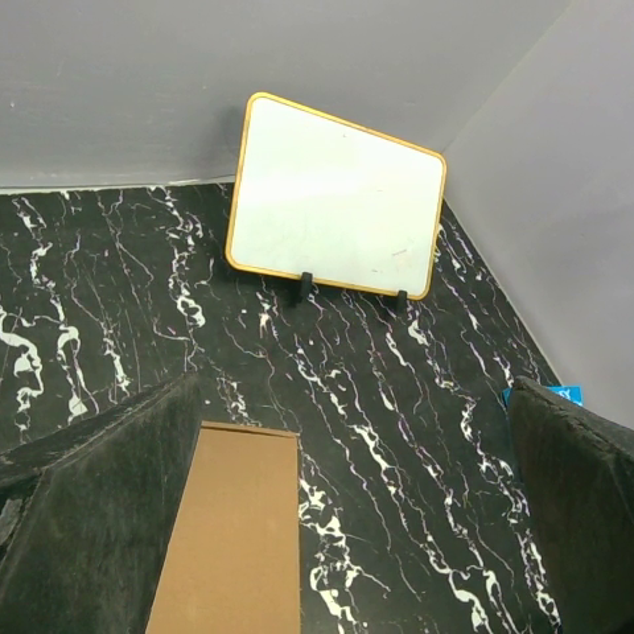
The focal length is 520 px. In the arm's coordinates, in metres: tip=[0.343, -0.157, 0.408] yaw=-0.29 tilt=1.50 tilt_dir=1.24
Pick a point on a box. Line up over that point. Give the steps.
Box: at (230, 573)
Where the gripper would land: (120, 580)
Offset right in the image ≈ 0.083 m
Offset up in the image ≈ 0.008 m
Image right, in the arm's axes = (cos(yaw), sin(yaw)) = (cos(-0.29), sin(-0.29)) = (0.958, -0.286)
Image up, in the arm's axes = (-sin(yaw), cos(yaw)) = (0.286, 0.958)
Move = offset right × image right + offset up × image up = 0.083 × (0.958, -0.286) + 0.008 × (0.286, 0.958) = (0.082, -0.016) m
New position = tip + move = (0.343, -0.157) + (0.082, -0.016) = (0.425, -0.173) m
Length of the move = √(0.082² + (-0.016)²) = 0.084 m
Already lined up (within 0.02 m)? 0.084 ≥ 0.02, so no
